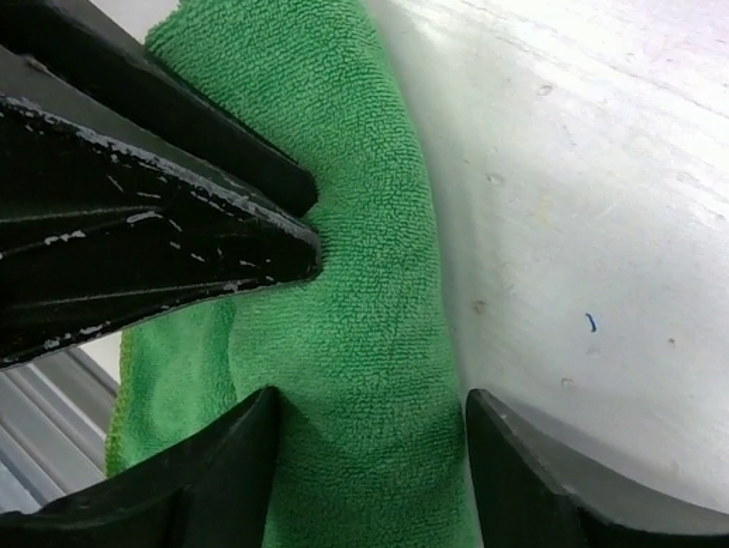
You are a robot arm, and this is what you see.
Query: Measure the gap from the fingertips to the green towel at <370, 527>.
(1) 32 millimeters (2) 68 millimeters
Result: (1) 32 millimeters
